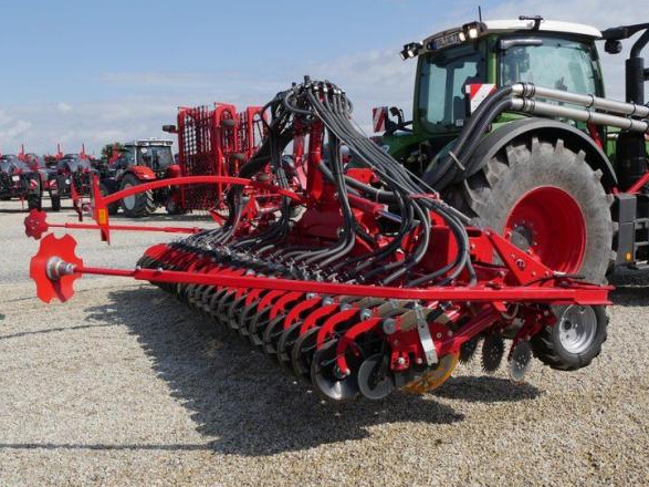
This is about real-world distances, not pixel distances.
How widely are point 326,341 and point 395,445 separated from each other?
0.50 m

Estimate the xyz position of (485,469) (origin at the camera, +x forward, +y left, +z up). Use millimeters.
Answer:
(2521, -596, -834)

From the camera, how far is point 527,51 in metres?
4.80

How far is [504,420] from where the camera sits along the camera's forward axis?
2975 millimetres

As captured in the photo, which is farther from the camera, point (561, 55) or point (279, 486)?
point (561, 55)

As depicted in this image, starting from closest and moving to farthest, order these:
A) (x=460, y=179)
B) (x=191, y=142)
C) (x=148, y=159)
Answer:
1. (x=460, y=179)
2. (x=191, y=142)
3. (x=148, y=159)

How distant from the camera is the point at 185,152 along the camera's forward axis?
1404 centimetres

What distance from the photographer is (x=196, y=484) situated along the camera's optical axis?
8.12 ft

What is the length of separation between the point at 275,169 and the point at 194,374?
66.3 inches

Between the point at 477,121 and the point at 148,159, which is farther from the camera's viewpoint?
the point at 148,159

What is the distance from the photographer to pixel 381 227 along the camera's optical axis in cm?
447

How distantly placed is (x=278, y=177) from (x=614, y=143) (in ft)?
8.79

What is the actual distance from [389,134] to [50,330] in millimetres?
3146

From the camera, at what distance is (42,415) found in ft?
10.5

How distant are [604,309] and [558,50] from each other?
7.95 feet

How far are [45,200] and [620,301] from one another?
72.6ft

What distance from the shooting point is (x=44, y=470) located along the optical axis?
103 inches

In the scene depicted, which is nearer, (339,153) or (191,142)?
(339,153)

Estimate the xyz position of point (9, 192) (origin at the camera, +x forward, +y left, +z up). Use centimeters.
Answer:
(1724, 778, 127)

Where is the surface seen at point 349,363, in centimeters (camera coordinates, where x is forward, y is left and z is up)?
(277, -10, -48)

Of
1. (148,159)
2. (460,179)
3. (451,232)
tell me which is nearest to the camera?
(451,232)

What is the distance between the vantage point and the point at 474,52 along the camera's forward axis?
4972mm

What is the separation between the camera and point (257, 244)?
4.69 meters
